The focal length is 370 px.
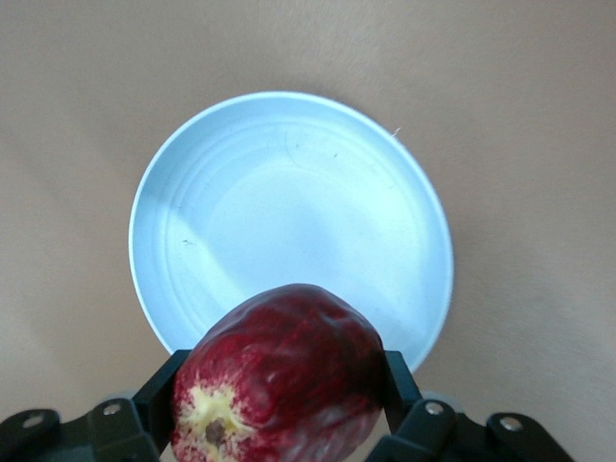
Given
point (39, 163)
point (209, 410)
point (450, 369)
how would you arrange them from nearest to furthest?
point (209, 410) < point (450, 369) < point (39, 163)

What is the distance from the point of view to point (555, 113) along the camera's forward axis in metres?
0.20

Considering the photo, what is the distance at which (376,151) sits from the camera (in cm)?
20.9

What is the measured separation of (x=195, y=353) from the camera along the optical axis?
0.453 ft

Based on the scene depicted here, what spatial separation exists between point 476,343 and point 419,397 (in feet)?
0.44

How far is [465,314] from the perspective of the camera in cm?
22.9

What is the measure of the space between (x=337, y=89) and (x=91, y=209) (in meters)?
0.20

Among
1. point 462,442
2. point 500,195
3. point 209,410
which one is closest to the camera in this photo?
point 462,442

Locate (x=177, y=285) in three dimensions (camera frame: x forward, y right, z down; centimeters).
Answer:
(25.7, -9.2, 3.5)

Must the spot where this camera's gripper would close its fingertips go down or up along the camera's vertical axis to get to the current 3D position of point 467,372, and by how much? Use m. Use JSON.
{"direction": "down", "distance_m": 0.026}

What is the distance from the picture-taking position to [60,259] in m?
0.29

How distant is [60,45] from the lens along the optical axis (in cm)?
25.3

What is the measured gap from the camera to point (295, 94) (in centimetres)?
20.2

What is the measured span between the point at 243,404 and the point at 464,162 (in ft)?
0.56

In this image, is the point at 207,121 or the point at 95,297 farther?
the point at 95,297

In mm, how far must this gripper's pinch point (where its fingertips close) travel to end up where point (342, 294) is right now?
83

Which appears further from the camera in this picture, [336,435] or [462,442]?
[336,435]

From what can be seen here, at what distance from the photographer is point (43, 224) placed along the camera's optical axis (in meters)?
0.29

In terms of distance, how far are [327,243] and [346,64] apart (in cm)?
10.6

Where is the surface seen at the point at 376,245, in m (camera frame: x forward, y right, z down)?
(0.226, 0.040, 0.007)

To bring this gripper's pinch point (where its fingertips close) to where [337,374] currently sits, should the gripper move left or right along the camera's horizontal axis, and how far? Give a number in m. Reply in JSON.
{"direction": "right", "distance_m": 0.020}

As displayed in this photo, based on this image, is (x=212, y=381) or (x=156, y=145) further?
(x=156, y=145)

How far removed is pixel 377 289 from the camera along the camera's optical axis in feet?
0.75

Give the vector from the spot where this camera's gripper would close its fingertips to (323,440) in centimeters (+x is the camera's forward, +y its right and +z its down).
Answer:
(-3.5, 1.5, 0.9)

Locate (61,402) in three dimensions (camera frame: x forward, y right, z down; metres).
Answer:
(0.326, -0.221, 0.148)

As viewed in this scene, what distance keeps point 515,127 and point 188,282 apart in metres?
0.22

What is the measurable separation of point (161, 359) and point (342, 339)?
20.5 centimetres
